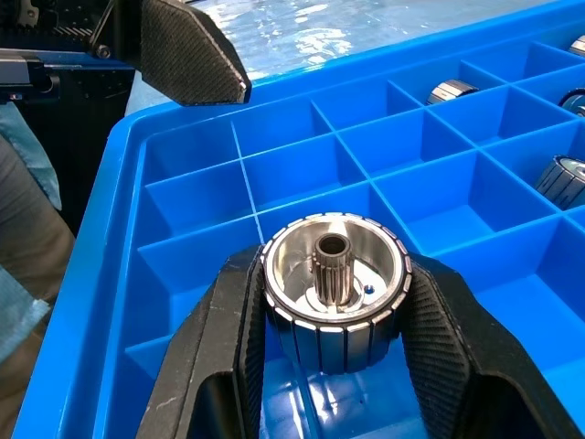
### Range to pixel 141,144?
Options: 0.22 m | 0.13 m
0.22 m

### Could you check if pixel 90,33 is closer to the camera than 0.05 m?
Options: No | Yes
No

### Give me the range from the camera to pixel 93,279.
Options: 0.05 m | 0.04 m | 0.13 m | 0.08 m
0.13 m

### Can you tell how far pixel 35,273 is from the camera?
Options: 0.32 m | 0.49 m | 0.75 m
0.75 m

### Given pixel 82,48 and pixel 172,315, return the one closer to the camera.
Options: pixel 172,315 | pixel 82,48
pixel 82,48

